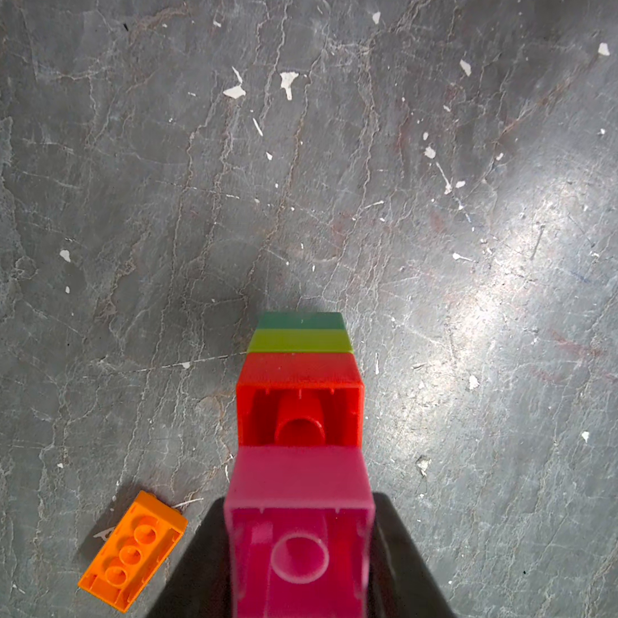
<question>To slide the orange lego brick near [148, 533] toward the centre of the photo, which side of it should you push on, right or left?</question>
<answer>Left.</answer>
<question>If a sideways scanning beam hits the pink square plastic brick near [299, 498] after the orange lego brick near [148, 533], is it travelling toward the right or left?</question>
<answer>Right.</answer>
